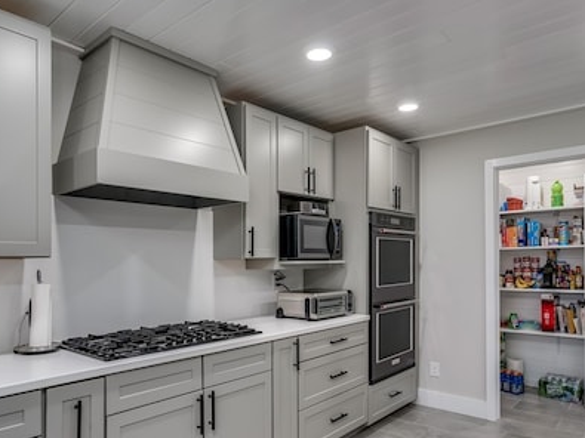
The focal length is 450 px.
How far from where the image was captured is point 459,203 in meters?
3.97

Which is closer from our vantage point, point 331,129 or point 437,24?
point 437,24

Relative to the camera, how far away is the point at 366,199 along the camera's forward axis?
3509 mm

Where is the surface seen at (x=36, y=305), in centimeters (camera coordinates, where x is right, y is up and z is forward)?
(-119, -40, 197)

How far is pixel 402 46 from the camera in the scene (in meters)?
2.50

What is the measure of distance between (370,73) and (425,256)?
1937 mm

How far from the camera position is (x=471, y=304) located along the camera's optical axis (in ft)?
12.6

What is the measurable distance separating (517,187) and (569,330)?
5.22ft

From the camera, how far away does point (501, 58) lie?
8.75 ft

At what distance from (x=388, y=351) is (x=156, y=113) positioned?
2.54m

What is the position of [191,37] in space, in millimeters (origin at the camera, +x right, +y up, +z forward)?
(-519, 915, 2327)

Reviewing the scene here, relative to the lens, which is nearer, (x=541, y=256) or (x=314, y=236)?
(x=314, y=236)

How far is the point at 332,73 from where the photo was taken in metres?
2.81

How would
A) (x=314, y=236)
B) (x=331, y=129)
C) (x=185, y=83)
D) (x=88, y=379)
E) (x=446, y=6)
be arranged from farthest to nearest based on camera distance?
(x=331, y=129) → (x=314, y=236) → (x=185, y=83) → (x=446, y=6) → (x=88, y=379)

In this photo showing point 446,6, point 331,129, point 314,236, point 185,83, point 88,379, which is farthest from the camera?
point 331,129

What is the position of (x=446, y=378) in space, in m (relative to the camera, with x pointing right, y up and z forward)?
(1.35, -1.41, 3.92)

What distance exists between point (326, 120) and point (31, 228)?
97.9 inches

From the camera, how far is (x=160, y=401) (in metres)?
1.93

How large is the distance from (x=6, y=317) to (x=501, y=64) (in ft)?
9.77

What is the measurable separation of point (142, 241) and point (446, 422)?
9.25 ft

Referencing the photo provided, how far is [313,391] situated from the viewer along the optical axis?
111 inches

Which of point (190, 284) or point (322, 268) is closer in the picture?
point (190, 284)

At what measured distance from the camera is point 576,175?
481 cm
